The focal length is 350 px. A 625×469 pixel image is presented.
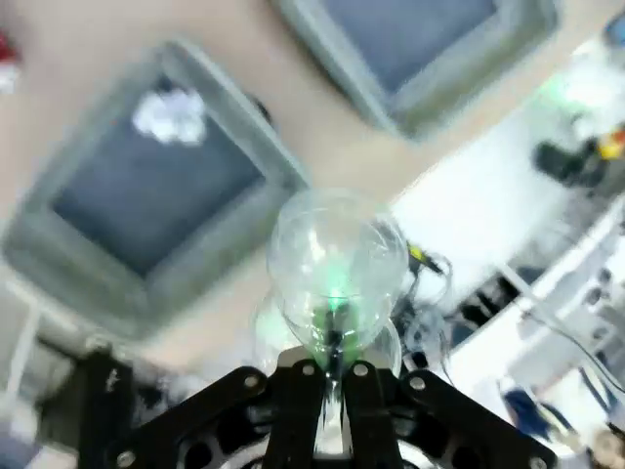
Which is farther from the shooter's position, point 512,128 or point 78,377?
point 78,377

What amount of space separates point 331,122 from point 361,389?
32.7 centimetres

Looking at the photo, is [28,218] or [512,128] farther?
[512,128]

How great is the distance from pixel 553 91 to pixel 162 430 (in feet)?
2.768

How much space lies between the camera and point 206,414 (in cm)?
8.8

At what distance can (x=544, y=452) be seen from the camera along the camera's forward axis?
0.220 ft

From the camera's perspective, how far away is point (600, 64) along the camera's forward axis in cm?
51.5

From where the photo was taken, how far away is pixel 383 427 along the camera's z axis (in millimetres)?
84

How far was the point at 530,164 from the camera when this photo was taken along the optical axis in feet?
2.274

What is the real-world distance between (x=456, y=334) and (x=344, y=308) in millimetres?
896

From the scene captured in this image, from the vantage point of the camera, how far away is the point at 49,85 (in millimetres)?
258

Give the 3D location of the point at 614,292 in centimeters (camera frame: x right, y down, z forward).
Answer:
(107.1, 19.3, 94.5)

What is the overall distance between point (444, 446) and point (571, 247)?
99.8 cm

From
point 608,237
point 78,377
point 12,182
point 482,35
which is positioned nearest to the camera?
point 12,182

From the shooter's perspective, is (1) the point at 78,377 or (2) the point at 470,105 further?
(1) the point at 78,377

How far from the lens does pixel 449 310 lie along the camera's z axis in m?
0.882

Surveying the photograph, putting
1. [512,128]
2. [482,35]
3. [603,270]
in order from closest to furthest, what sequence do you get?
[482,35]
[512,128]
[603,270]

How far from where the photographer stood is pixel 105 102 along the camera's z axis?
281 mm

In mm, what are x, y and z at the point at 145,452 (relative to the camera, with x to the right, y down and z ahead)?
(-45, 56, 73)

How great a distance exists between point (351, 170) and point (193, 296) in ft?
0.764

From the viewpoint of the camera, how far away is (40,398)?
5.051ft

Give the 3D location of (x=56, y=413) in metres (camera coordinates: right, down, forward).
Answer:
(-1.304, 0.872, 1.264)

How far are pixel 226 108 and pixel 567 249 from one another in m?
0.945
